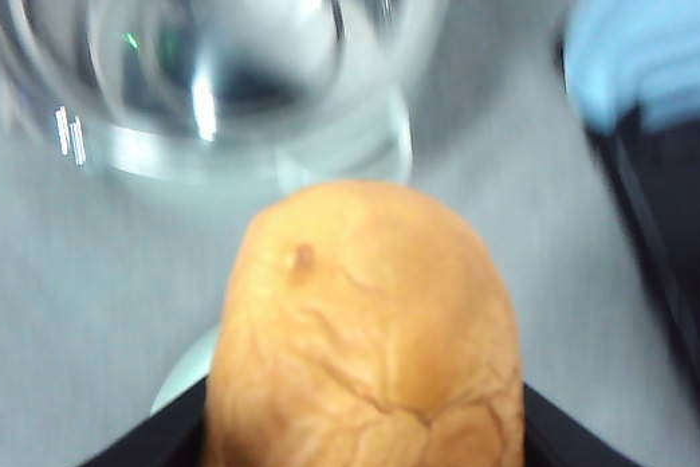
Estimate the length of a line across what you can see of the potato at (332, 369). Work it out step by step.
True span ≈ 4.7 cm
Edge pixels: (211, 369), (520, 369)
Span in the image = 520 - 211 = 309 px
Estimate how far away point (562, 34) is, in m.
0.44
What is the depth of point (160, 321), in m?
0.40
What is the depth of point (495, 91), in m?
0.43
